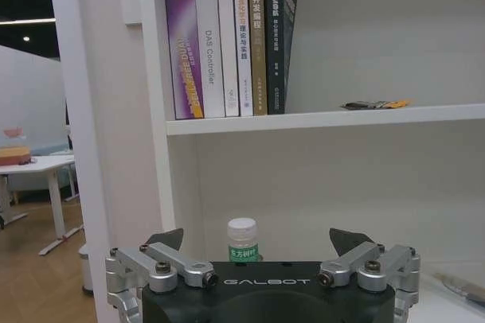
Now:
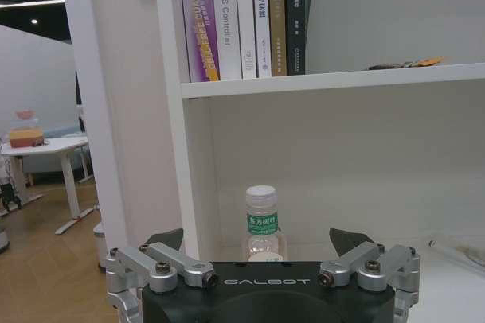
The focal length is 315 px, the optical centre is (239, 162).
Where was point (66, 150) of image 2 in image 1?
[53, 169]
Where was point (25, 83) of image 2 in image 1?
[13, 101]
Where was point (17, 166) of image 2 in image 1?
[1, 185]
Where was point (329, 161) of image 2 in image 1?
[311, 189]
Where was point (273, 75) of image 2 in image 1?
[254, 113]
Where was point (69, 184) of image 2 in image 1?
[55, 203]
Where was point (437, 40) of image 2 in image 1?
[410, 77]
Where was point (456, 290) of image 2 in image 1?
[432, 318]
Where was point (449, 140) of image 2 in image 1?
[425, 169]
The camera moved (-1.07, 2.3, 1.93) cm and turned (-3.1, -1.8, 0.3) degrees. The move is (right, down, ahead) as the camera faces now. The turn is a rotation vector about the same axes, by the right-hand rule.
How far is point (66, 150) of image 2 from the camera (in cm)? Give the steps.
Same point in image 1: (53, 169)
Lens distortion: small
Without the rotation = (53, 169) rotated by (3.1, 1.8, -0.3) degrees = (66, 153)
Parallax in y = 153 − 150 = 3 px, too small to triangulate
Depth by eye ≈ 274.3 cm
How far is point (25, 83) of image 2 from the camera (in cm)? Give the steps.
Same point in image 1: (13, 101)
Lens distortion: small
Without the rotation = (13, 101) rotated by (3.1, 1.8, -0.3) degrees = (25, 86)
Parallax in y = 86 − 83 = 3 px, too small to triangulate
Depth by eye ≈ 408.7 cm
